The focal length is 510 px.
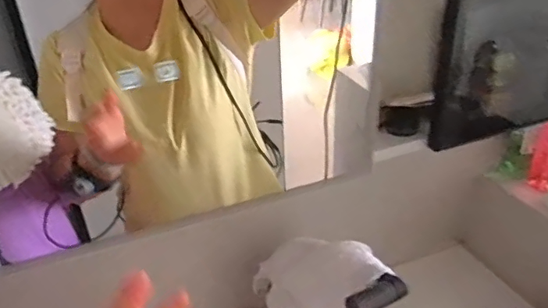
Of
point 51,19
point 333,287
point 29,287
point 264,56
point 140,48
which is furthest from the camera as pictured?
point 264,56

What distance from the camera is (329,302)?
0.636 meters

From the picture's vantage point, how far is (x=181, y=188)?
2.786 feet

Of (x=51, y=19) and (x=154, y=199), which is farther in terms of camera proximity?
(x=51, y=19)

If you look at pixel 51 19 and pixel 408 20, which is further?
pixel 51 19

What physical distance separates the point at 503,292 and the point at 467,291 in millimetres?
71

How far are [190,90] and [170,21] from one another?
0.112m

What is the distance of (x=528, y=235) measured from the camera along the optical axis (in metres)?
0.774

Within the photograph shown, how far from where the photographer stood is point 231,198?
904 millimetres

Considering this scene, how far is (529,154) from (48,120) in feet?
2.440

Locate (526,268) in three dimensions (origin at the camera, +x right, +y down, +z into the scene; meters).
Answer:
(0.373, 0.171, 0.780)

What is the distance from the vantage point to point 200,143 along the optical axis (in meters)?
0.814

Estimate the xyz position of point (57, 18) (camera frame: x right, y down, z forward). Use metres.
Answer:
(-0.711, -0.445, 1.608)

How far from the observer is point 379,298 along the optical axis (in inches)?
21.75

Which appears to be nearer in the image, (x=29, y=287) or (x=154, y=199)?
(x=29, y=287)

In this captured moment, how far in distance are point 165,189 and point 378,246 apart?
38.6 cm

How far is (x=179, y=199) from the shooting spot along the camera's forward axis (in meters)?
0.859

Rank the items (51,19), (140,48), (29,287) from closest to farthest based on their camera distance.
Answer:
1. (29,287)
2. (140,48)
3. (51,19)

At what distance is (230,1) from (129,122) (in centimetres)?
25.2

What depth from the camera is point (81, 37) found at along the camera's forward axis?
80.4 centimetres

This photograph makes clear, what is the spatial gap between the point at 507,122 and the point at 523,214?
204 millimetres

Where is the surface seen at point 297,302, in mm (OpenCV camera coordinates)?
(29, 196, 665)

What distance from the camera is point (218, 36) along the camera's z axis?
0.810m
